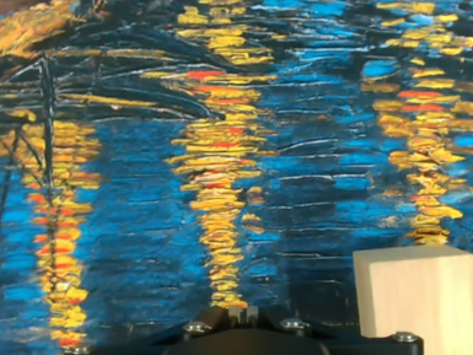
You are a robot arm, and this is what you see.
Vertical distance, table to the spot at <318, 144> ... 0.00 m
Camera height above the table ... 0.38 m
